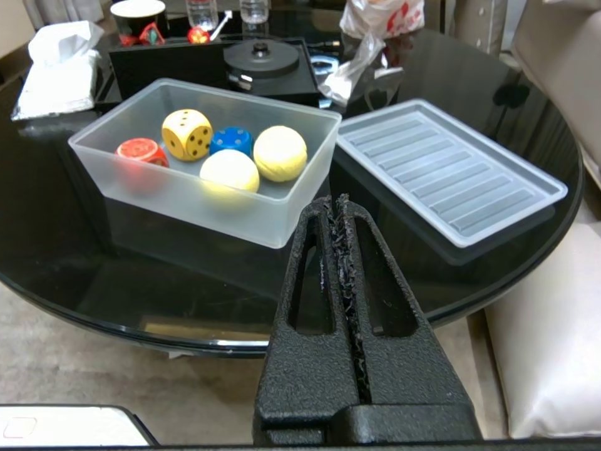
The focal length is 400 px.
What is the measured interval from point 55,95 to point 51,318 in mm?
471

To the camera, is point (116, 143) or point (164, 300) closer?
point (164, 300)

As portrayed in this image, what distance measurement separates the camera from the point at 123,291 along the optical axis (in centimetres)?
38.2

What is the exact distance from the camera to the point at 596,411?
24.61 inches

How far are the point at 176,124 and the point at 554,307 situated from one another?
69.0 centimetres

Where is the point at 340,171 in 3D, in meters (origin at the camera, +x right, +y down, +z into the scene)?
(0.049, -0.068, 0.523)

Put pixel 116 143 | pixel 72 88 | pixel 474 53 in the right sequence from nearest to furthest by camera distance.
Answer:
1. pixel 116 143
2. pixel 72 88
3. pixel 474 53

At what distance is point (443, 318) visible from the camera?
0.371 m

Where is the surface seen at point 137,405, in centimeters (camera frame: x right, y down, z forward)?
(-28.5, 31.3, 71.0)

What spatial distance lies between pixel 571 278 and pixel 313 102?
0.573 m

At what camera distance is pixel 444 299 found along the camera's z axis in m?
0.383

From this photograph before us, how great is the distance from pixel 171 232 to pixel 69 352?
20.22 inches

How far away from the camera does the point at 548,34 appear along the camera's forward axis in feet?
3.997

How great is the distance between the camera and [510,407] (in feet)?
2.216

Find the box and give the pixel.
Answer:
(193,200)

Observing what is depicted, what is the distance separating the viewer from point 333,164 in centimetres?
53.5

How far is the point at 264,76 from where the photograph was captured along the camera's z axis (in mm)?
693

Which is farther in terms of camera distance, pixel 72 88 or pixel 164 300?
pixel 72 88
